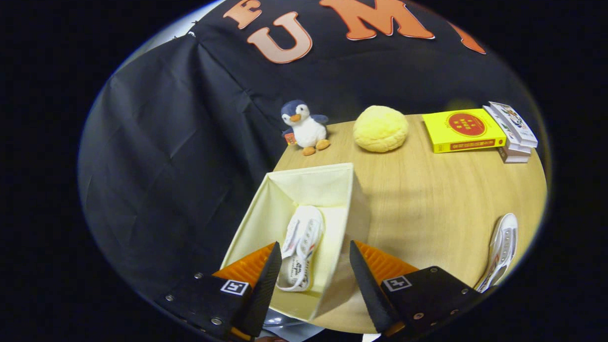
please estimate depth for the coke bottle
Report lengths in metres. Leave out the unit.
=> No coke bottle visible.
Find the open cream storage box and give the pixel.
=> (332, 189)
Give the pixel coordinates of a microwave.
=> Not found.
